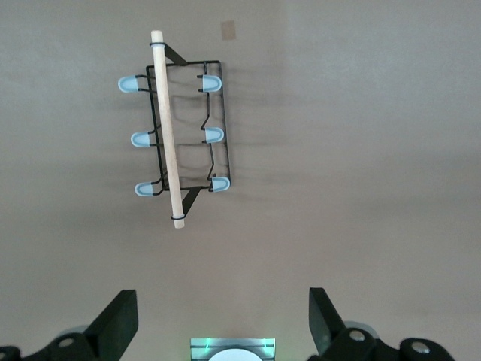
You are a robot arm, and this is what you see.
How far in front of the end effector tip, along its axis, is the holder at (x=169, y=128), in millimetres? Around 209 mm
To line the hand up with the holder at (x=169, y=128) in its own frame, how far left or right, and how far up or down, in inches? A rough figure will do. 3 in left, 4 in up
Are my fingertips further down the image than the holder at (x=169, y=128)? Yes
